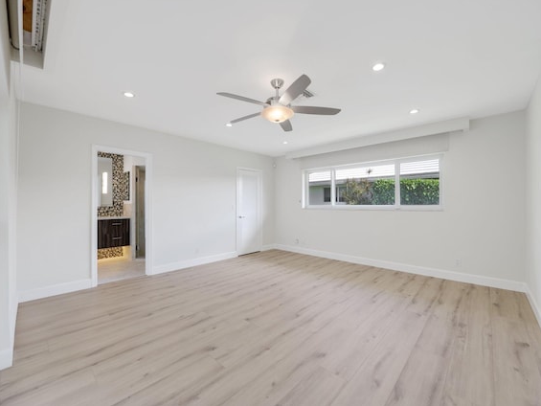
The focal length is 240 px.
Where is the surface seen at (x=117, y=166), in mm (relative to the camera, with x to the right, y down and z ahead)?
(-3608, -865, 5709)

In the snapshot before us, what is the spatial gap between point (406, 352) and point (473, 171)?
3100mm

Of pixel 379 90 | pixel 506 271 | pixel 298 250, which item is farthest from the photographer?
pixel 298 250

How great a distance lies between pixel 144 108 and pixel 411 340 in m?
4.07

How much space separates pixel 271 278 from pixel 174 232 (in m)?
1.97

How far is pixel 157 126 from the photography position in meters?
4.05

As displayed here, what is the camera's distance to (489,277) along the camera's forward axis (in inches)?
141

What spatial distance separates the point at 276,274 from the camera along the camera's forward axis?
425cm

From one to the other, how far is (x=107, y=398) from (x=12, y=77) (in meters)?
3.04

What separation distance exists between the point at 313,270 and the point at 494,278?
104 inches

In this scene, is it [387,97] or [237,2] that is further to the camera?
[387,97]

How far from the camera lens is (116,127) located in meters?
3.83

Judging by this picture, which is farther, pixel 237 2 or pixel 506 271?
pixel 506 271

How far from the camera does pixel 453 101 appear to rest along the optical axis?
3.07 metres

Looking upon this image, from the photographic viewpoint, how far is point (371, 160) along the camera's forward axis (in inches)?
187

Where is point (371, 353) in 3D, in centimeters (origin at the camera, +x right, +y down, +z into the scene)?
(86, 127, 205)

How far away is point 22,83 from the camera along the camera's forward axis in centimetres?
263

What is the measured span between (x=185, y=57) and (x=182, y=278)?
321 centimetres

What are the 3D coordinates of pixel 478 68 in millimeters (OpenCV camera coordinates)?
(1997, -1292, 2339)

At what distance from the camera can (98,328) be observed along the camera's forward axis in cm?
245

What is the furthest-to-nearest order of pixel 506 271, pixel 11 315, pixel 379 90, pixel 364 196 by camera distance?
pixel 364 196 > pixel 506 271 > pixel 379 90 > pixel 11 315

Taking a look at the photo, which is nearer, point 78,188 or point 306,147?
point 78,188

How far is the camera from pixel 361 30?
182cm
